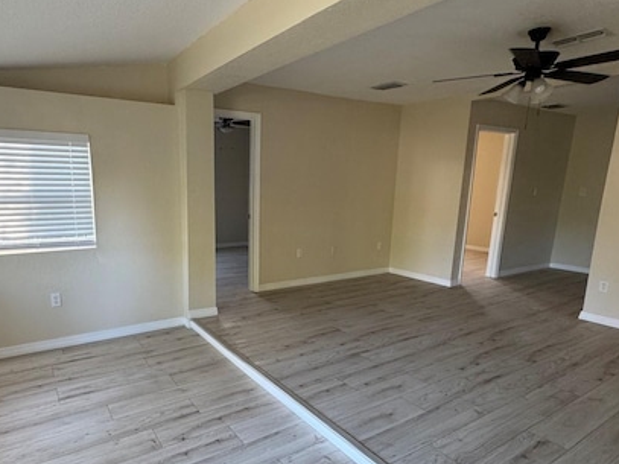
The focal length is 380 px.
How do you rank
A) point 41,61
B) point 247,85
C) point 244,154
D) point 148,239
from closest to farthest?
point 41,61, point 148,239, point 247,85, point 244,154

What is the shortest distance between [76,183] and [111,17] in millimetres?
1467

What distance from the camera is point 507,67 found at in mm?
4060

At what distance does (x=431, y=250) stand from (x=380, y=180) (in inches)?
50.0

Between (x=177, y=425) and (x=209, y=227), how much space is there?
2.05 metres

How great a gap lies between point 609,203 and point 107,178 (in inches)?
194

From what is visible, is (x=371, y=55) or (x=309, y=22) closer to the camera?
(x=309, y=22)

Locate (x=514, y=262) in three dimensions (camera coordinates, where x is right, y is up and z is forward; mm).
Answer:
(3178, -535, 6748)

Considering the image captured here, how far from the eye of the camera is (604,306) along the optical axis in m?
4.49

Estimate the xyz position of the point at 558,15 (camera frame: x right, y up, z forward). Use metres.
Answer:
(1.55, 1.37, 2.87)

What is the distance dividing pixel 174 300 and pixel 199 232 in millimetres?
771

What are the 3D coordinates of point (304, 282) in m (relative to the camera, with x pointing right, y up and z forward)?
(-0.12, -0.73, 5.38)

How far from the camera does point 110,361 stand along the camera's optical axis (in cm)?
289

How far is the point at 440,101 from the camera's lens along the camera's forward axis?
577 centimetres

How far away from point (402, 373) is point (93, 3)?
10.3 ft

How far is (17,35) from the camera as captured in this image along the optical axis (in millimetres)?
2193

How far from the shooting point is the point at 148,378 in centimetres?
270

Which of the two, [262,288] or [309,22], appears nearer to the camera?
[309,22]

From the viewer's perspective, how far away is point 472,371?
3.12 meters

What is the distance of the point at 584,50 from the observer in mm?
3701

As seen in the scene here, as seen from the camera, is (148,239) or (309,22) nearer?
(309,22)

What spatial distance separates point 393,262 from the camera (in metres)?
6.42

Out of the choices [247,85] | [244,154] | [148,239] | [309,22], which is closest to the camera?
[309,22]
